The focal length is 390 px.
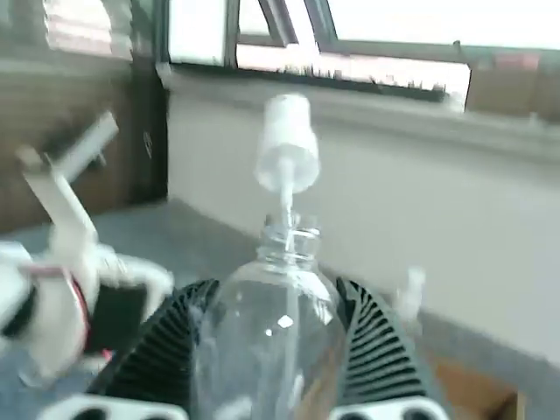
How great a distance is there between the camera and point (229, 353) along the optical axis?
102 mm

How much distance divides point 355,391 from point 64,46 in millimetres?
723

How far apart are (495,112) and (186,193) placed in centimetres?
57.6

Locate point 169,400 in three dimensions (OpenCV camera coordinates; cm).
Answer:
(-2.5, 3.9, 8.2)

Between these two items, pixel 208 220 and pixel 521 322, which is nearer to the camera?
pixel 521 322

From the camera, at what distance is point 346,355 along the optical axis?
9.4 centimetres

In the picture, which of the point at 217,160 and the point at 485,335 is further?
the point at 217,160

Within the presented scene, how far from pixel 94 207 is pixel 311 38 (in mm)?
493

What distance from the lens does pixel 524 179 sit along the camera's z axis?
0.415 metres

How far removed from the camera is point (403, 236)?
0.518 metres

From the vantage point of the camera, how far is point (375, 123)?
1.575 ft

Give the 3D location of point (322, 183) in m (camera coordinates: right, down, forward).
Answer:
(0.048, -0.040, 0.578)

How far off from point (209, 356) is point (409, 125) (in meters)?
0.405

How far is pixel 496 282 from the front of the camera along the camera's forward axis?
46.1 centimetres

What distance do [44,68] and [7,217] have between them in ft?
0.787

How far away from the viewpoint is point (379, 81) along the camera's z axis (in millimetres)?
477

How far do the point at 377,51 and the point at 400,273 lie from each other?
359mm

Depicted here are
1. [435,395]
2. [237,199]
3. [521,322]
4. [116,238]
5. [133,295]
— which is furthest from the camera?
[237,199]

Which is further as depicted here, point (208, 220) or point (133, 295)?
point (208, 220)

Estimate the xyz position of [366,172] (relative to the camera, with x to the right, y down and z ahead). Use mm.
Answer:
(102, -51, 530)

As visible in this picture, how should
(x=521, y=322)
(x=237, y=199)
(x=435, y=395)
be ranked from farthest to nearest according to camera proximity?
(x=237, y=199), (x=521, y=322), (x=435, y=395)

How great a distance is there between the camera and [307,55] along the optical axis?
0.698 meters

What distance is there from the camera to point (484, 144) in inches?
16.25
